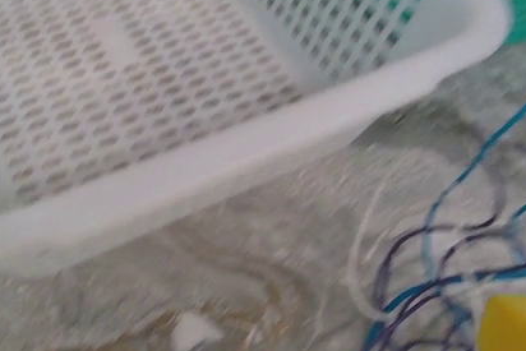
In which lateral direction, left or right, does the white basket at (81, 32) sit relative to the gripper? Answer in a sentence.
The lateral correction needed for the white basket is to the left.
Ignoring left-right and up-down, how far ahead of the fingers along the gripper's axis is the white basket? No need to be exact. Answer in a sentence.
For the fingertips to be even with the white basket, the arm must advance 10 inches.
